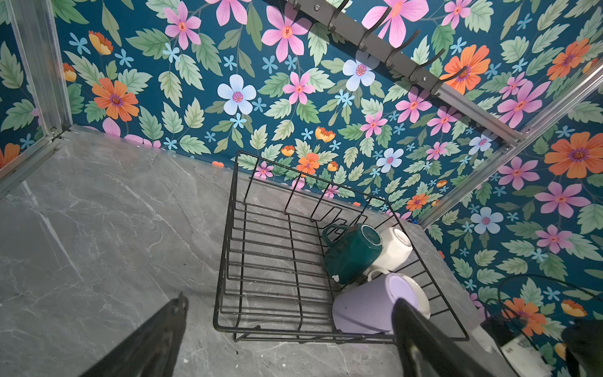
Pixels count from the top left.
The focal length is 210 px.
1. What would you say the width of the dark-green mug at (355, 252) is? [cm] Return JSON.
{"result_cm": 11.3}
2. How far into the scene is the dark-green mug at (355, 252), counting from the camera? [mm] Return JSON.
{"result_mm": 404}
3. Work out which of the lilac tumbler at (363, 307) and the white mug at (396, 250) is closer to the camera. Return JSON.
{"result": "lilac tumbler"}
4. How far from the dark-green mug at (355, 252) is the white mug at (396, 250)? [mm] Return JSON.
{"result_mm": 107}
